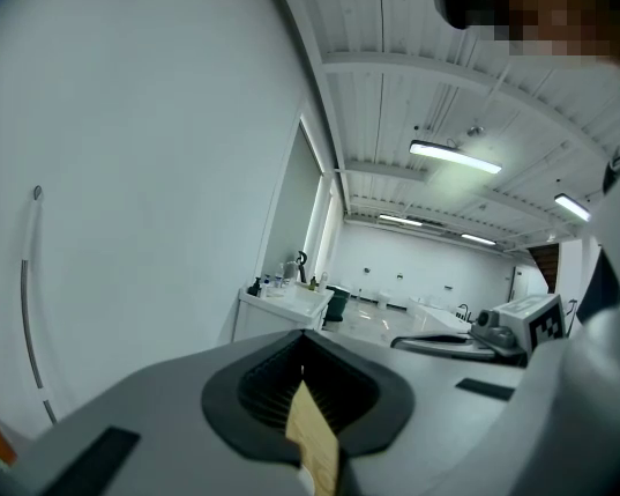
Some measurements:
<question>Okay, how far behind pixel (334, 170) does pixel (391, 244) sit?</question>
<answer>1.53m</answer>
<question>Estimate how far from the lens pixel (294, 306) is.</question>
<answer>1.17m</answer>
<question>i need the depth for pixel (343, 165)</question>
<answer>2.56m</answer>
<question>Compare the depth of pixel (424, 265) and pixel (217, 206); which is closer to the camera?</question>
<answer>pixel (217, 206)</answer>
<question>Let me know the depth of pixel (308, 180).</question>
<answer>2.21m</answer>
